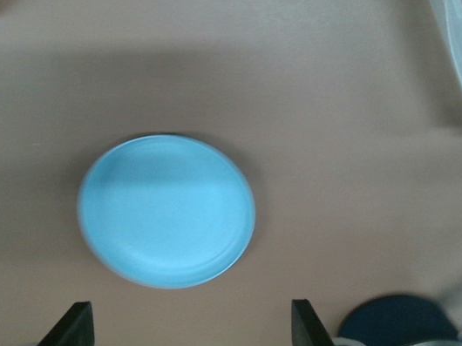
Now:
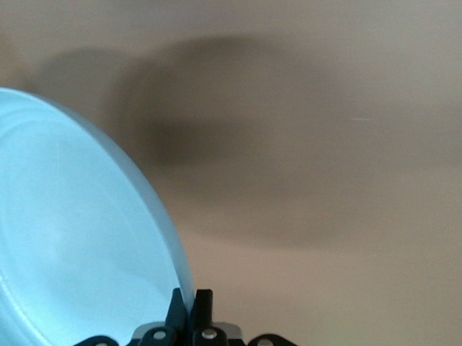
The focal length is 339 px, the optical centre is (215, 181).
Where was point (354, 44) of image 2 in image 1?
[17, 95]
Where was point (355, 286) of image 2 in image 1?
[79, 277]
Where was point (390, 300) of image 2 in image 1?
[108, 288]
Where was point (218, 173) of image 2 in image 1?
out of view
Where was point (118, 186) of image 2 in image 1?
out of view
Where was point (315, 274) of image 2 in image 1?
[48, 269]
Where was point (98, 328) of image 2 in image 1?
out of view
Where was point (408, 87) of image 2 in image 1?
[56, 122]
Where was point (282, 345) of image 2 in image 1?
on the gripper
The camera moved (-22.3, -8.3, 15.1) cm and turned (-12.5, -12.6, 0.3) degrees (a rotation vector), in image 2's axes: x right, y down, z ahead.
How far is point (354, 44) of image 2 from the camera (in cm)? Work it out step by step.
In image 1: (17, 95)
Lens distortion: small
With the camera's turn undone = (17, 95) rotated by (12.5, 12.6, -0.3) degrees = (95, 24)
Parallax in x = 95 - 354 = -259 px
Pixels from centre = 95 - 215 = -120 px
Depth = (focal length * move right - pixels from centre * move ahead) / parallax = (339 * (-22.3) - (-120) * 15.1) / (-259) = (-7559.7 - (-1812)) / (-259) = -5747.7 / (-259) = 22.2 cm
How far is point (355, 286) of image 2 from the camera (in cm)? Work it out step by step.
In image 1: (79, 277)
Lens distortion: small
With the camera's turn undone = (79, 277) rotated by (12.5, 12.6, -0.3) degrees = (163, 198)
Parallax in x = 163 - 355 = -192 px
Pixels from centre = 163 - 215 = -52 px
Depth = (focal length * move right - pixels from centre * move ahead) / parallax = (339 * (-22.3) - (-52) * 15.1) / (-192) = (-7559.7 - (-785.2)) / (-192) = -6774.5 / (-192) = 35.3 cm
